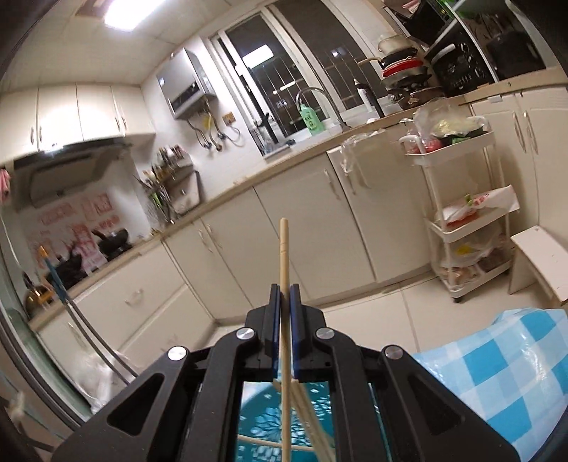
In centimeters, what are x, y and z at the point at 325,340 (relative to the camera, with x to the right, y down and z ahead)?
(1.4, 3.7, 7.1)

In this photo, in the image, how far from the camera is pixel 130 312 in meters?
0.891

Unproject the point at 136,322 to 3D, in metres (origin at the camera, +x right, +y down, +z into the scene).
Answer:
(-0.800, 0.451, 0.904)

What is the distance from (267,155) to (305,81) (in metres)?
0.651

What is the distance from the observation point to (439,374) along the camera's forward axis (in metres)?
0.196

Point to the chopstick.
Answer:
[284,256]

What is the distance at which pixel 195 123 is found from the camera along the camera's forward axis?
1464 mm

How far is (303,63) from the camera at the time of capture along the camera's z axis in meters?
1.230

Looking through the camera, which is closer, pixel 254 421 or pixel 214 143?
pixel 254 421

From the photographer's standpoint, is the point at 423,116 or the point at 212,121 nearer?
the point at 423,116

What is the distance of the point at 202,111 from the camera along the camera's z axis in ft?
4.624

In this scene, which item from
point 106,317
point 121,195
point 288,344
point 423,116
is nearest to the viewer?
point 288,344

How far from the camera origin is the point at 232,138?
4.833 ft

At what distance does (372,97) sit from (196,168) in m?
1.416

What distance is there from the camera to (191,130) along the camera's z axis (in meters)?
1.502

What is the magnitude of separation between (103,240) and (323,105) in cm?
174.6

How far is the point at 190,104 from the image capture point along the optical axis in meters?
1.264

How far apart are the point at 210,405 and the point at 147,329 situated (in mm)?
1256
